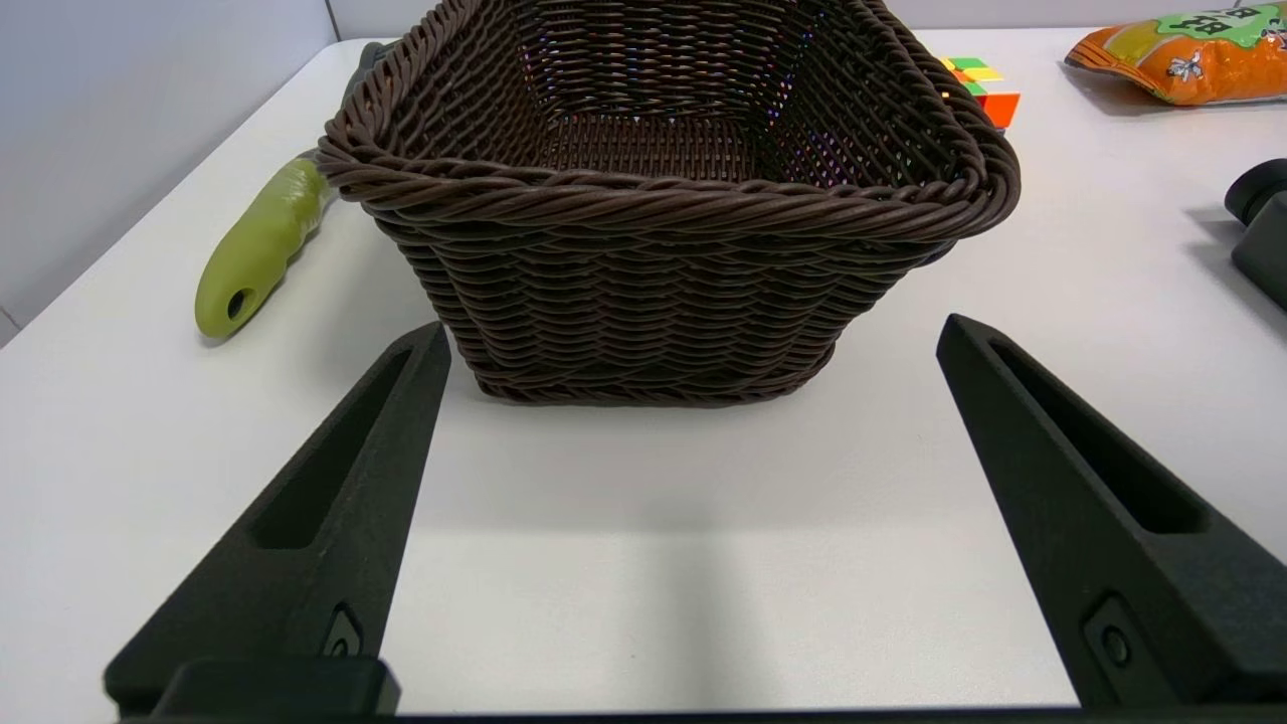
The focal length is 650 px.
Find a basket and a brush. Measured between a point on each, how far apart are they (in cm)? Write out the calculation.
Basket: pixel (664, 202), depth ≈ 15.9 cm
Brush: pixel (256, 252), depth ≈ 29.2 cm
Offset across the image ≈ 18.3 cm
Depth offset = 29.2 − 15.9 = 13.3 cm
Straight-line distance = √(offset across the image² + depth offset²) = √(18.3² + 13.3²) = 22.6 cm
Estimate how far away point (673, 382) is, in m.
0.24
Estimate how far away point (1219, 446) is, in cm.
23.2
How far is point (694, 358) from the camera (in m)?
0.23
